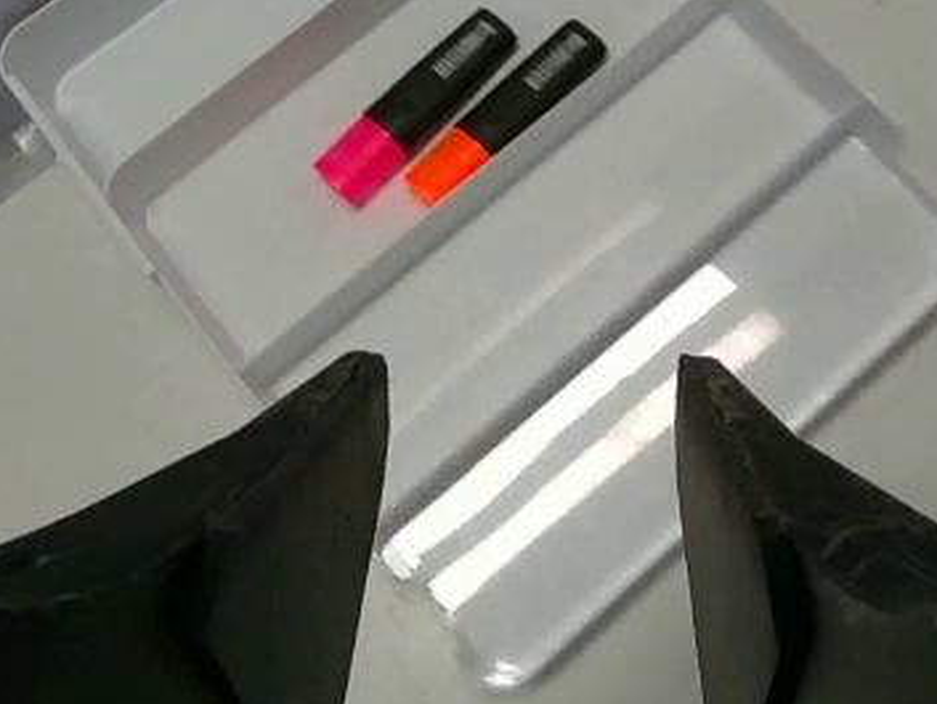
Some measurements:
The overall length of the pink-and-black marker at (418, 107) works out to 0.105 m.
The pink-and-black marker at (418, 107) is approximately 0.028 m in width.
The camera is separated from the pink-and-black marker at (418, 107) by 0.452 m.
